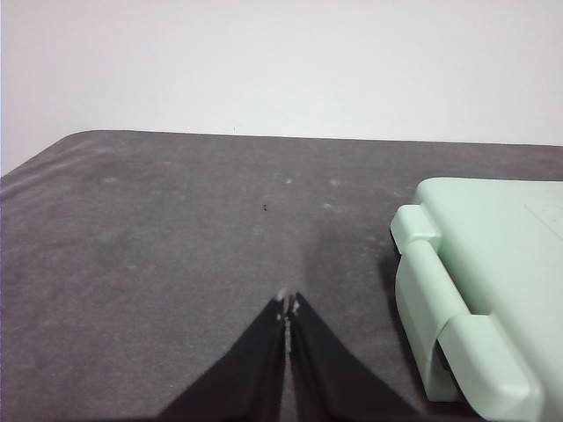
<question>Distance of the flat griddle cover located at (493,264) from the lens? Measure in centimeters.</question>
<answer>23.6</answer>
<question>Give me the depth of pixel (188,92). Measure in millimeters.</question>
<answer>675</answer>
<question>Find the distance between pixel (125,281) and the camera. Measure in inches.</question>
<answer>13.6</answer>
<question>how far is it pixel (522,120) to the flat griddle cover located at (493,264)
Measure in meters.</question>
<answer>0.587</answer>
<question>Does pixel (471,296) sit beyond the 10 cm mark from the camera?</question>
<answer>yes</answer>
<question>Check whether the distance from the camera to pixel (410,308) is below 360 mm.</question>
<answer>yes</answer>
